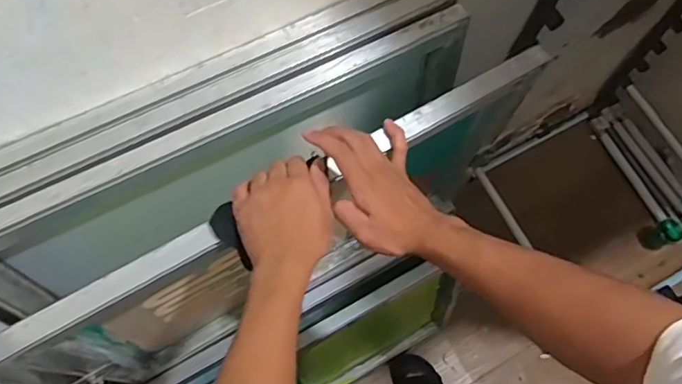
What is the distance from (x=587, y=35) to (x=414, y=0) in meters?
0.750

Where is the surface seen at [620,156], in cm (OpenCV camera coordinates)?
(81.4, -10.3, 162.5)

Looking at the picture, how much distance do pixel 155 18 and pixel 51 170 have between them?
0.204m

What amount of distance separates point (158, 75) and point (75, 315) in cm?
27.7

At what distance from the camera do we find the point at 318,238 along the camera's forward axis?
0.519 meters

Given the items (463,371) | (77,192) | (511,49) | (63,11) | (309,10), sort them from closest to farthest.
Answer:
(63,11) → (77,192) → (309,10) → (511,49) → (463,371)

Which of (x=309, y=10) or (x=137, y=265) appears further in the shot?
(x=309, y=10)

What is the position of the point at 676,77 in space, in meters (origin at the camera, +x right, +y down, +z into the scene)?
(0.863, -0.295, 1.447)

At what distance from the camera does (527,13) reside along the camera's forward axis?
0.953 meters

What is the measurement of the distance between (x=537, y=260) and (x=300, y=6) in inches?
15.52

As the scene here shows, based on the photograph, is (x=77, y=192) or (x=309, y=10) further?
(x=309, y=10)

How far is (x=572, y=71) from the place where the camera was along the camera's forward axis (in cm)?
145.3

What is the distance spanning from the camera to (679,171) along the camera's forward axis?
158.6 centimetres

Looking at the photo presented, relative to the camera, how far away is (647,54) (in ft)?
4.779

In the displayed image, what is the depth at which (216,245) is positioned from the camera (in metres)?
0.552

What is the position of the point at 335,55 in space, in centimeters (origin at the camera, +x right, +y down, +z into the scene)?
(-0.7, -16.3, 65.1)

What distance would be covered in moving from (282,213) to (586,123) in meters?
1.401

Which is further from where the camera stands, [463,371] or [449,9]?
[463,371]

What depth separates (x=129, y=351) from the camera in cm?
82.8

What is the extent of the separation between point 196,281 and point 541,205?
1.156m

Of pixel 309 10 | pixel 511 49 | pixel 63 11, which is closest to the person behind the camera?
pixel 63 11

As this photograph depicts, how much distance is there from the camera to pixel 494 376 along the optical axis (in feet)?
4.562

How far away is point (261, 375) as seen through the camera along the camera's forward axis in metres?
0.414
